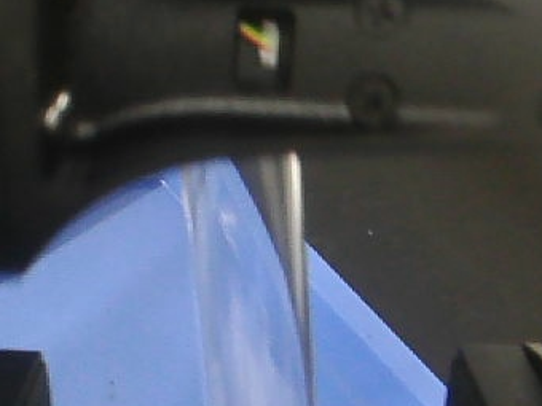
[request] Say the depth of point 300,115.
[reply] about 8.8cm
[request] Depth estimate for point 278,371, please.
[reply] about 17.5cm
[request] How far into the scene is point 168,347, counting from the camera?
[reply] about 38.0cm
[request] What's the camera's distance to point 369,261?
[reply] about 41.9cm
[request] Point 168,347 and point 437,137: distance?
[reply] about 30.7cm
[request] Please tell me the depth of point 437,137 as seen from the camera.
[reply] about 9.1cm
